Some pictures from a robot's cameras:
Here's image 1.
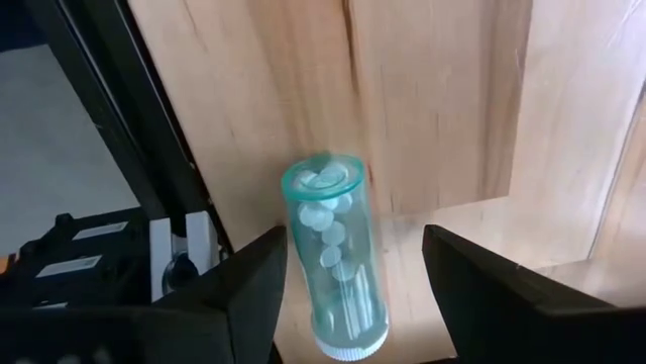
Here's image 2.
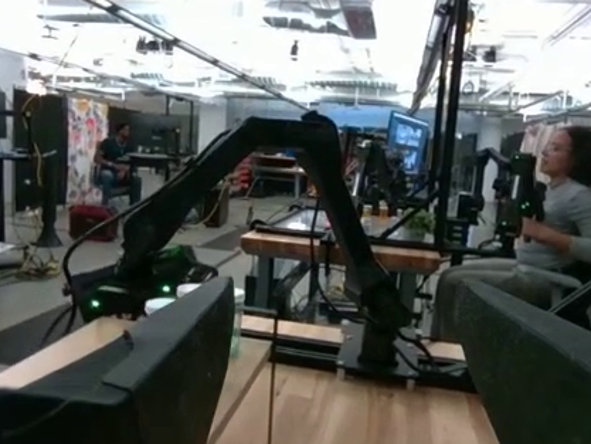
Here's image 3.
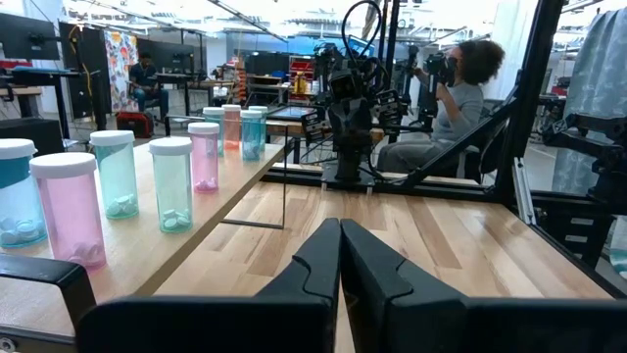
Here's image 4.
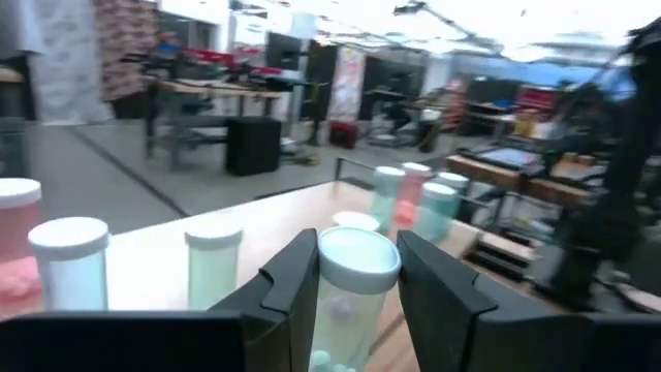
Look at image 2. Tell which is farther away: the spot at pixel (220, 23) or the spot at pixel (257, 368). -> spot at pixel (220, 23)
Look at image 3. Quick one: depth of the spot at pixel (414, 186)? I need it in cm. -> 76.6
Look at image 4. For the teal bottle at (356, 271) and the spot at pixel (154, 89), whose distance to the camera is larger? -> spot at pixel (154, 89)
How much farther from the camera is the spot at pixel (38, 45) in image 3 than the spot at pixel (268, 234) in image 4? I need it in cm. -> 289.9
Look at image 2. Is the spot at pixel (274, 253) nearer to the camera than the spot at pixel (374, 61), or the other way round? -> spot at pixel (274, 253)
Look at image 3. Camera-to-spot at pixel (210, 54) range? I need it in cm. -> 487.3
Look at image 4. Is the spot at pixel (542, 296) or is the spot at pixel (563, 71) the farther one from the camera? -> spot at pixel (563, 71)
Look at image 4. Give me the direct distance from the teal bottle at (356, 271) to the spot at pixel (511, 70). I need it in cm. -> 544.7
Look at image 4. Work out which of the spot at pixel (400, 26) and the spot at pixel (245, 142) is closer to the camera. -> spot at pixel (245, 142)
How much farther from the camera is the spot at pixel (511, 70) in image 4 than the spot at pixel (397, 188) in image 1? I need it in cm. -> 453.6
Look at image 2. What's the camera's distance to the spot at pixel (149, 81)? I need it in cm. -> 517.0
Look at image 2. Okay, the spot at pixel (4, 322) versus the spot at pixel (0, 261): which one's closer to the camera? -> spot at pixel (4, 322)
